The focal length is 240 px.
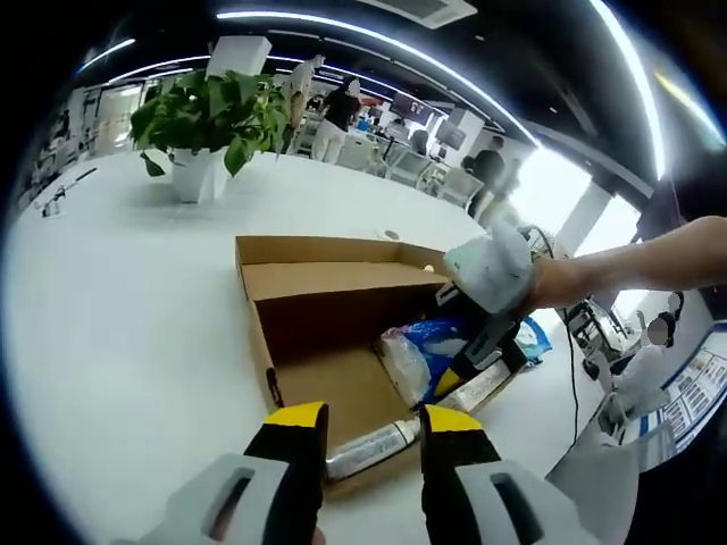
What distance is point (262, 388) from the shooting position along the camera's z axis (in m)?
0.208

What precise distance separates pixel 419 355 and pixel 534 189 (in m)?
5.072

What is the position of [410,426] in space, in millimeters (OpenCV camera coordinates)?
(35, 130, 209)

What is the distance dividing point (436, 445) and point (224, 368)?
22.2 centimetres

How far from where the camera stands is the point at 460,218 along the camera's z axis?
103.5 cm

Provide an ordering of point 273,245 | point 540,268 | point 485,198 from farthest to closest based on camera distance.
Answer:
point 485,198 → point 273,245 → point 540,268

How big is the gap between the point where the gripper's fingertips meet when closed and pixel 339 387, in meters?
0.130

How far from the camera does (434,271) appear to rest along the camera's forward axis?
0.394 meters

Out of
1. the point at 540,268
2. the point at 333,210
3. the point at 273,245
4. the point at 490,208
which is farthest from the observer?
the point at 490,208

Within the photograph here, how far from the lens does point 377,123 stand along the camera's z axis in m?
4.292

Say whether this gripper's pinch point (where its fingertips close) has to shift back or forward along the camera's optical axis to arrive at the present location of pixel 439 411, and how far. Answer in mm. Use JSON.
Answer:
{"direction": "back", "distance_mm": 27}

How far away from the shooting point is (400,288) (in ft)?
0.883

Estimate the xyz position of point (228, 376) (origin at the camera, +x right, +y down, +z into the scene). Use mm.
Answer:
(-148, 83, 200)

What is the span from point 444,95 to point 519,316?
20.089 feet

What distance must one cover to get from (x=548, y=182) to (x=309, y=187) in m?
4.867

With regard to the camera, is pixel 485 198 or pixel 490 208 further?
pixel 490 208

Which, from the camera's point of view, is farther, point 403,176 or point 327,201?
point 403,176

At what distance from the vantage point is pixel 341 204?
1.981ft

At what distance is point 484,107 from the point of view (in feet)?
11.251

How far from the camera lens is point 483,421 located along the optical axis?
0.893 ft

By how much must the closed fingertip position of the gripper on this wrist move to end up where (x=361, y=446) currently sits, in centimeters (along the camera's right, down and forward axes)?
(-0.9, 8.1, 5.2)

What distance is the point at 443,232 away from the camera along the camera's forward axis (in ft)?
2.492

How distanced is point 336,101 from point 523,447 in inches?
112.17

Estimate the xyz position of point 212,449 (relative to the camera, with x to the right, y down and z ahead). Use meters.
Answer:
(-0.143, 0.136, 0.141)

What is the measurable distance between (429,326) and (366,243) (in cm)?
18.6

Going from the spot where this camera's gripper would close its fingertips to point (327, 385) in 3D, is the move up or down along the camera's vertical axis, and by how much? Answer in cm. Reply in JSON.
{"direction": "down", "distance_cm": 4.6}
